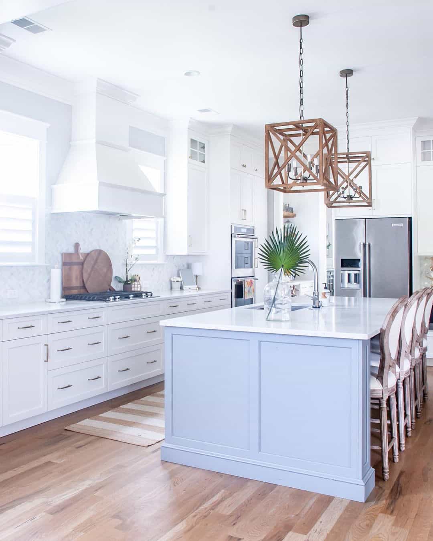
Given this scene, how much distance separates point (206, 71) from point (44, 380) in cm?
291

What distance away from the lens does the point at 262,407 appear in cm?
302

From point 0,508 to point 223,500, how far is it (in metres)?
1.12

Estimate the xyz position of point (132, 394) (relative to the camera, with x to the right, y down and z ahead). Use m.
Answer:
(-0.78, 1.16, 4.93)

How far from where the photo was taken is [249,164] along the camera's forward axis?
7.10 m

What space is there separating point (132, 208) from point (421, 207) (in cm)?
374

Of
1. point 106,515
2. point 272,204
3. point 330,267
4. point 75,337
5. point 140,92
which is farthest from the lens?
point 330,267

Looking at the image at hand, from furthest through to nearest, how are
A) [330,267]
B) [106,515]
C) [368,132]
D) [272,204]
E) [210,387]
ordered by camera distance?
[330,267] > [272,204] > [368,132] > [210,387] > [106,515]

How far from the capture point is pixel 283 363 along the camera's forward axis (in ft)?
9.73

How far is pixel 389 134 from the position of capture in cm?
658

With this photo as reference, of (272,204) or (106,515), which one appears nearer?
(106,515)

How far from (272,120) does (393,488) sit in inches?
177

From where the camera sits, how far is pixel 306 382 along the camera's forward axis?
2.90 metres

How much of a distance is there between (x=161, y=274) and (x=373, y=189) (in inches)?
113

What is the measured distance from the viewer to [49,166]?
4.76 meters

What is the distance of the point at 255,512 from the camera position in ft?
8.58

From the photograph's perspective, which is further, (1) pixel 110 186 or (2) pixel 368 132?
(2) pixel 368 132

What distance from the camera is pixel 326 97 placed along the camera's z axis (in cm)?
548

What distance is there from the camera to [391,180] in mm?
6594

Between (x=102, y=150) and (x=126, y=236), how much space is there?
44.0 inches

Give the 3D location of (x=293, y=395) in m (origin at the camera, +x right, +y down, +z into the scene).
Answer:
(0.43, 0.69, 2.94)

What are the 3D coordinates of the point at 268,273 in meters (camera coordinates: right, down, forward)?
(0.74, 0.04, 7.66)

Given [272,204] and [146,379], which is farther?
[272,204]
